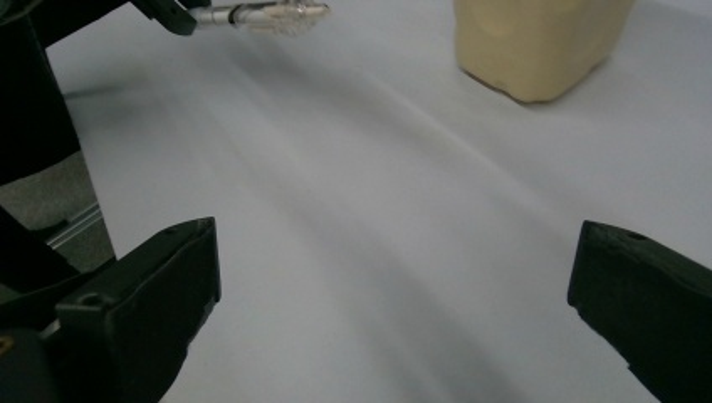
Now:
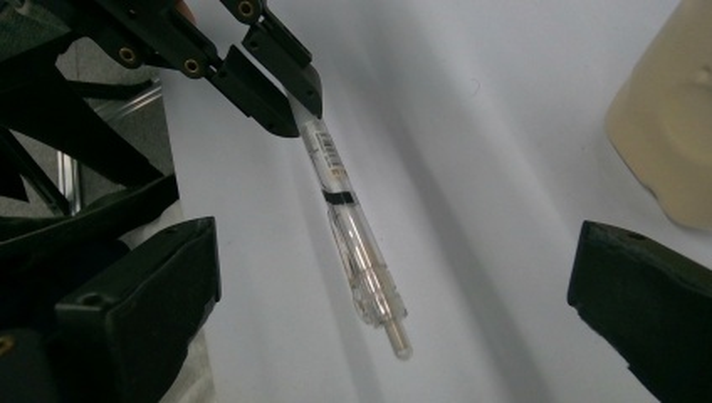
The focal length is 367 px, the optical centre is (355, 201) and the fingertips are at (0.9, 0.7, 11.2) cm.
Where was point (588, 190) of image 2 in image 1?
[465, 108]
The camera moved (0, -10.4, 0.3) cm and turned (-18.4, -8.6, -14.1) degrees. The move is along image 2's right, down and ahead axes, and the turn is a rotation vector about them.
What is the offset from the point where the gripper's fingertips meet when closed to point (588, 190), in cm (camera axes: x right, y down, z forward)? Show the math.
Same point in image 1: (465, 108)
Lens distortion: small
Without the rotation = (465, 108) rotated by (18.4, 8.6, 14.1) degrees = (590, 1)
Disparity in y = 1 - 190 = -189 px
Pixels from centre = 1 - 201 = -200 px
Depth = (focal length × move down - pixels from centre × move ahead) / disparity = (367 × (-10.4) - (-200) × 0.3) / (-189) = (-3816.8 - (-60)) / (-189) = -3756.8 / (-189) = 19.9 cm
Right of the camera ≈ 12.8 cm
Down from the camera ≈ -0.6 cm
Offset = (right, down, depth) - fingertips = (12.8, -0.6, 19.9) - (0.9, 0.7, 11.2) = (11.9, -1.3, 8.7) cm
Is that point where the fingertips would close? no
